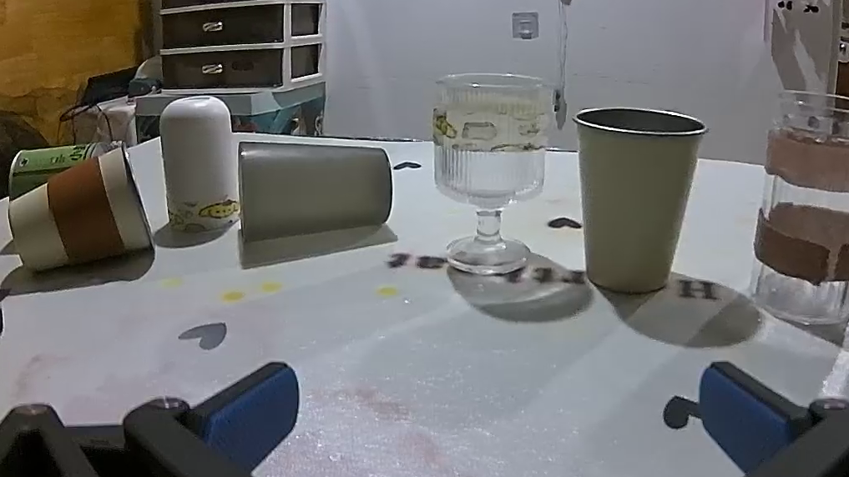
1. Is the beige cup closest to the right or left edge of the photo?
Right.
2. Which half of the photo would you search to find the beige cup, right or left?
Right.
